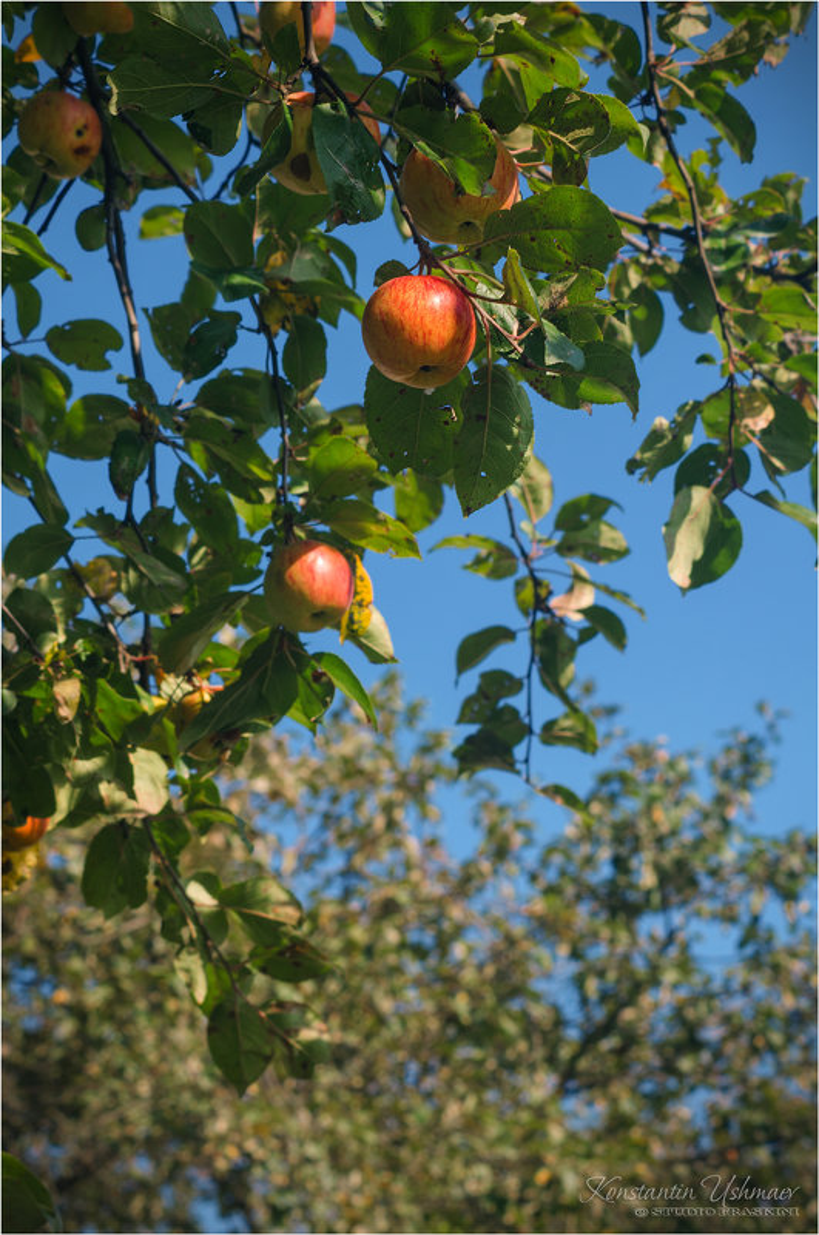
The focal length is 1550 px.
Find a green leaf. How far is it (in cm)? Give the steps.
Position in the image: (491, 438)
Edge pixels: (471, 514), (505, 369)
Apparent size = √((505 − 471)² + (514 − 369)²) = 149 px
Actual size ≈ 8.6 cm
Depth = focal length × actual size / apparent size = 1550 × 8.6 / 149 = 89.5 cm
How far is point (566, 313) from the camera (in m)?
0.846
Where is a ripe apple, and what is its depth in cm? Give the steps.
Position in the image: (452, 204)
Edge pixels: (404, 202), (519, 191)
Apparent size = √((519 − 404)² + (202 − 191)²) = 116 px
Actual size ≈ 6.6 cm
Depth = focal length × actual size / apparent size = 1550 × 6.6 / 116 = 88.2 cm
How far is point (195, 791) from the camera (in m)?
1.280
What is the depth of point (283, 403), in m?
1.176
